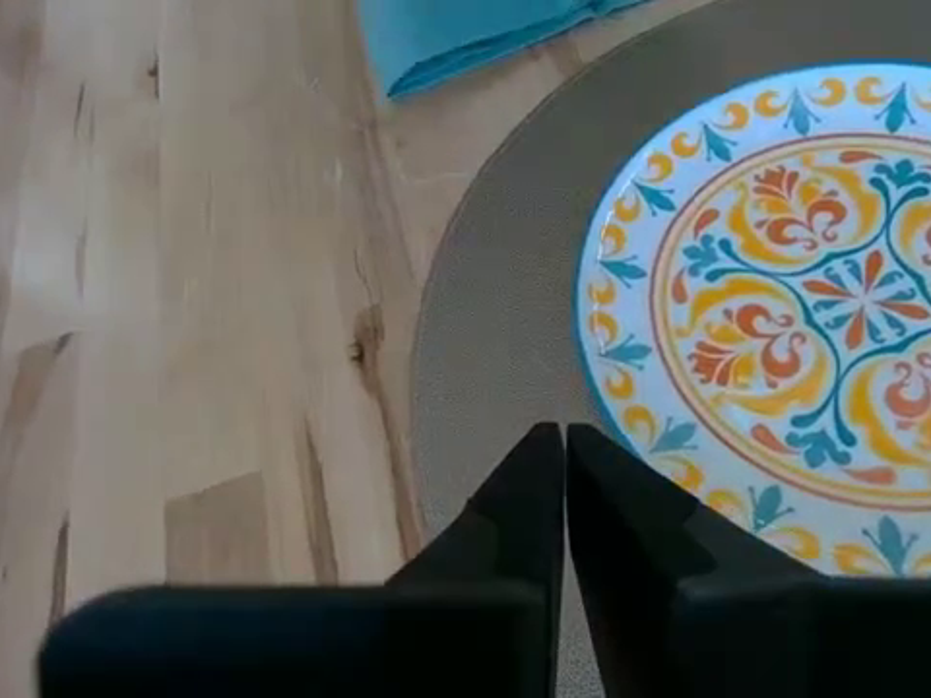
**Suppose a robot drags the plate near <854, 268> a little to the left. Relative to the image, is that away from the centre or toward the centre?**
toward the centre

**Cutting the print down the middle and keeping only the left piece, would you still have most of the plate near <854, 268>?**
no

